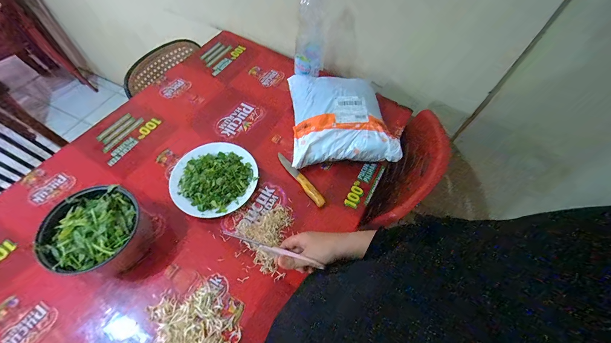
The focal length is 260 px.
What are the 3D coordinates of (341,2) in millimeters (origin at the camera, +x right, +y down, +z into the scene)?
(104, -488, 742)

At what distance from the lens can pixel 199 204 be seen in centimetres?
63.2

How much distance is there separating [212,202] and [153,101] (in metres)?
0.43

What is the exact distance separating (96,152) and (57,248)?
12.54 inches

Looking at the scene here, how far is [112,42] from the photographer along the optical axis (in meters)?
1.47

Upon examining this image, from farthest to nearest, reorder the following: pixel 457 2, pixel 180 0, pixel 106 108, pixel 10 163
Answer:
1. pixel 106 108
2. pixel 180 0
3. pixel 10 163
4. pixel 457 2

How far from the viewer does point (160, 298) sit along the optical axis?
540 millimetres

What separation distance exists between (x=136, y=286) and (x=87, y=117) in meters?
1.66

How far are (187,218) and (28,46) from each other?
1735 mm

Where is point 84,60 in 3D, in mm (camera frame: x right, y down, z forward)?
(-1447, -728, 1680)

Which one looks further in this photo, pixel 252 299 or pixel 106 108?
pixel 106 108

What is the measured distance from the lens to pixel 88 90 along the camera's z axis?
1795 millimetres

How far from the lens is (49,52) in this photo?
1.55 m

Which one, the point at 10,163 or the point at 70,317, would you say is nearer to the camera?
the point at 70,317

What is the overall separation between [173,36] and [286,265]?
139.7 cm

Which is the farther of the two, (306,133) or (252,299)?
(306,133)

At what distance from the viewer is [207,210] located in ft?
2.06

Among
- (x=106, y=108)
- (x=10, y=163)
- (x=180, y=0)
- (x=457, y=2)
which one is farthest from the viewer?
(x=106, y=108)

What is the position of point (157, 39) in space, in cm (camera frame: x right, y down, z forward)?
(-78.0, -69.7, 135.2)

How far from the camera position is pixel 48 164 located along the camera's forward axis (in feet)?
2.24

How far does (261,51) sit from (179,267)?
783mm

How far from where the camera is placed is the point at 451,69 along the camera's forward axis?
2.000 feet

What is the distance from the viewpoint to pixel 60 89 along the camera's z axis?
70.45 inches
